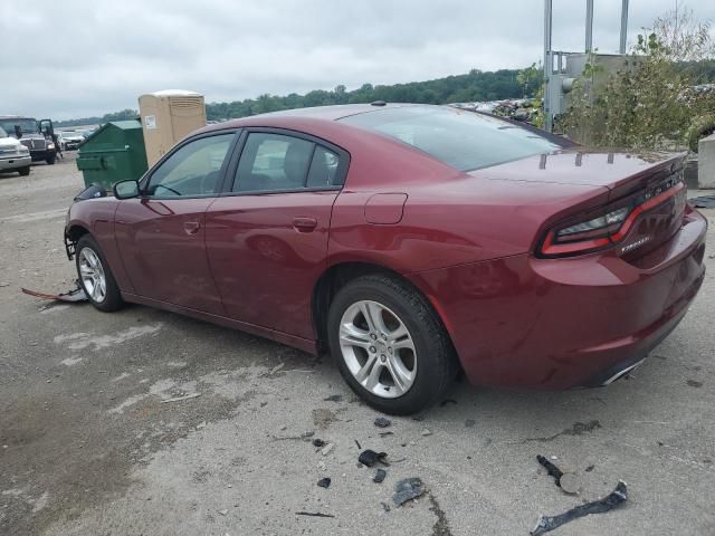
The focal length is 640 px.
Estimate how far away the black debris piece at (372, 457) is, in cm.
286.5
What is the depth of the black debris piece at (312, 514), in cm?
253.9
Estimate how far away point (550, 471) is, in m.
2.670
